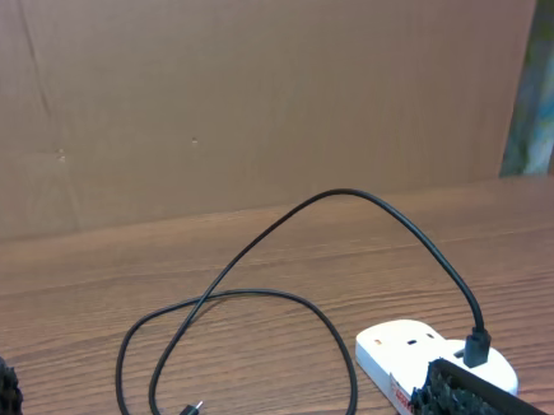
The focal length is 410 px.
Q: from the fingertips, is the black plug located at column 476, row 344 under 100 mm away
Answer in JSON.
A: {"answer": false}
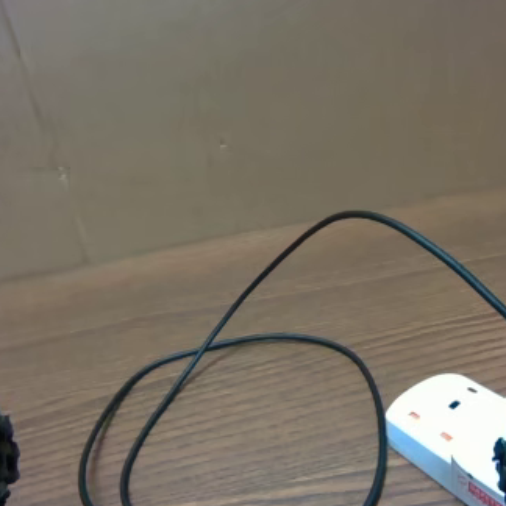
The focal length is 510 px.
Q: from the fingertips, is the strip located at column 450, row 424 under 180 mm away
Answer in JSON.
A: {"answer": false}
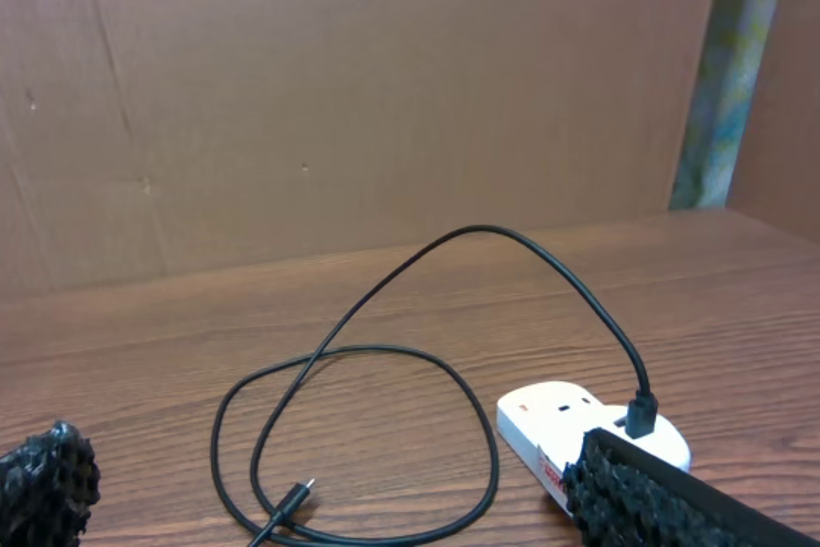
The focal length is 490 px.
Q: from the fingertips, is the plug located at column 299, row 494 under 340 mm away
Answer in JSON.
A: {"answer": true}
